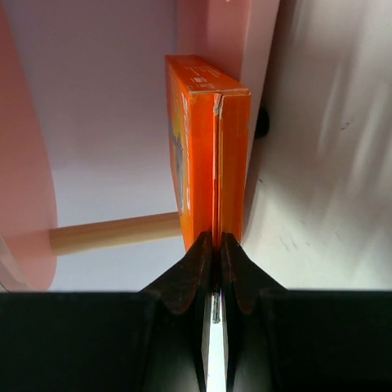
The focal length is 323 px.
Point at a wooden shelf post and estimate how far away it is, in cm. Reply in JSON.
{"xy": [114, 232], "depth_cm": 34.5}
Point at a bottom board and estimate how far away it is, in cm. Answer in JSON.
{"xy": [256, 49], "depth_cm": 17.9}
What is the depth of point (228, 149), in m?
0.122
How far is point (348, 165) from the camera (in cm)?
14.9
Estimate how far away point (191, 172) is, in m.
0.128
